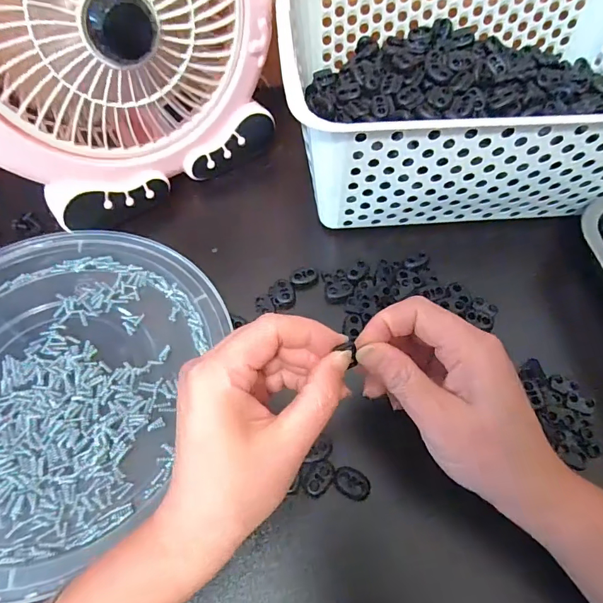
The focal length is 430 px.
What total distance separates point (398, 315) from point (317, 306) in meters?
0.116

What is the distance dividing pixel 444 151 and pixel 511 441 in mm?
182

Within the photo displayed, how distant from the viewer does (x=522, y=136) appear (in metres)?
0.272

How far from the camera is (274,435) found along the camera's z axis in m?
0.189

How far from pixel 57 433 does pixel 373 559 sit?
0.228 metres

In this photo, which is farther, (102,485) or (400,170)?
(400,170)

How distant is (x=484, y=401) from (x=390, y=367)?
4.5cm

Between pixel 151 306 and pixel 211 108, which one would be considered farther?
pixel 211 108

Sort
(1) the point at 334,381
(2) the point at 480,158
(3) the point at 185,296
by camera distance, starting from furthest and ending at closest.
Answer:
(3) the point at 185,296 > (2) the point at 480,158 > (1) the point at 334,381

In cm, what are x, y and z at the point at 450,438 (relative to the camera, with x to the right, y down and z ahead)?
(7.0, 6.4, 20.2)

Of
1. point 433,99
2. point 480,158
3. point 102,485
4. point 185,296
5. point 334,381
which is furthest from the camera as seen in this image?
point 433,99

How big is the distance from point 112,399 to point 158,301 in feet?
0.254

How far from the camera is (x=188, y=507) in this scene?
183 mm

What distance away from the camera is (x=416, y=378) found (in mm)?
211

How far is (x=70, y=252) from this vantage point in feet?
1.128

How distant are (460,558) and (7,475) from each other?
0.295 metres

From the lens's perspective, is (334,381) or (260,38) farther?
(260,38)

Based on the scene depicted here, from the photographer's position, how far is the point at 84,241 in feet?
1.131

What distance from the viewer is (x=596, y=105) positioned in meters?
0.359

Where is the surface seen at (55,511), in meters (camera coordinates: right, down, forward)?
(-0.143, 0.123, 0.250)

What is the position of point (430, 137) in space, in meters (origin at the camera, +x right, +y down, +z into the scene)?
(0.080, -0.102, 0.267)

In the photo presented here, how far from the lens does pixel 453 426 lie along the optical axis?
7.95 inches

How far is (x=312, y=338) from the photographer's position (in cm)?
20.6
